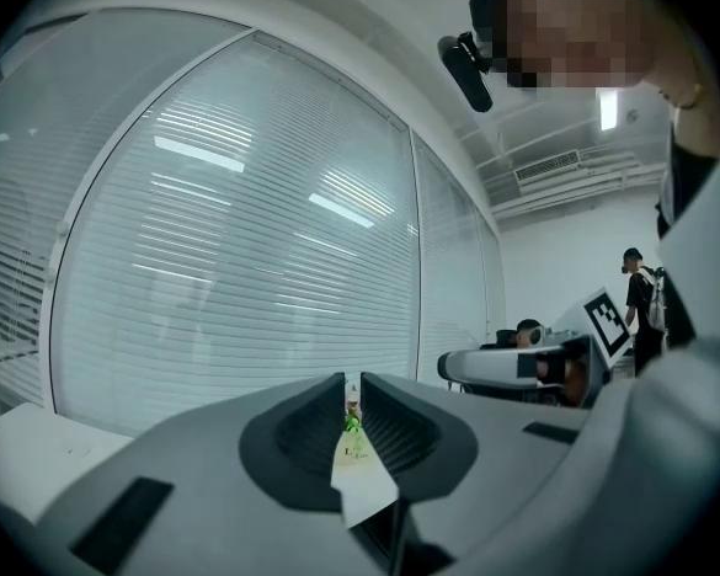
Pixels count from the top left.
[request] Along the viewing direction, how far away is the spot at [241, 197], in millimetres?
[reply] Approx. 377 millimetres.
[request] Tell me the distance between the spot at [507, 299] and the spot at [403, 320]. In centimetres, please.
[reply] Approx. 231.1 centimetres.
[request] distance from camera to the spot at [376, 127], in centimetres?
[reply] Approx. 78.8 centimetres.
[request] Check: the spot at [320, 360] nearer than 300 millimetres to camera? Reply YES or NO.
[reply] NO.
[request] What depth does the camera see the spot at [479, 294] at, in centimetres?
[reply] Approx. 136.1 centimetres.
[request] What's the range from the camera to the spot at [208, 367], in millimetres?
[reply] Approx. 306 millimetres.
